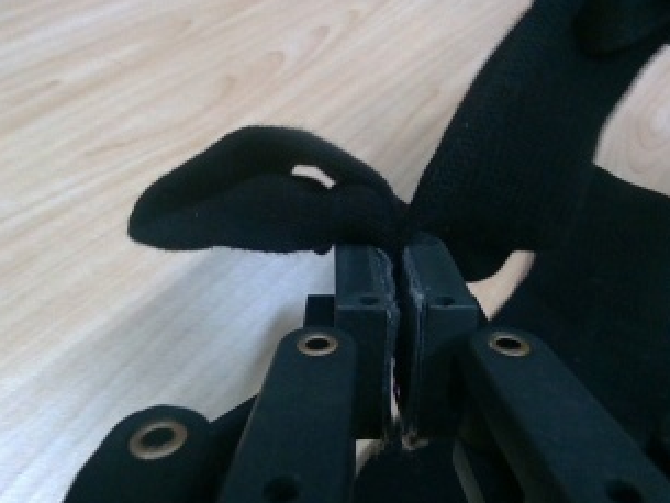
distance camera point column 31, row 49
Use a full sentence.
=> The distance from the camera to point column 31, row 49 is 11 in.
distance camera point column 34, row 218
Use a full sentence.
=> The distance from the camera to point column 34, row 218 is 8 in.
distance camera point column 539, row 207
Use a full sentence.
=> The distance from the camera to point column 539, row 207 is 4 in.
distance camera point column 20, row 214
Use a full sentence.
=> The distance from the camera to point column 20, row 214 is 8 in.
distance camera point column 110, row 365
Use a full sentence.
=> The distance from the camera to point column 110, row 365 is 7 in.
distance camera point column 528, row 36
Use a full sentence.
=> The distance from the camera to point column 528, row 36 is 4 in.
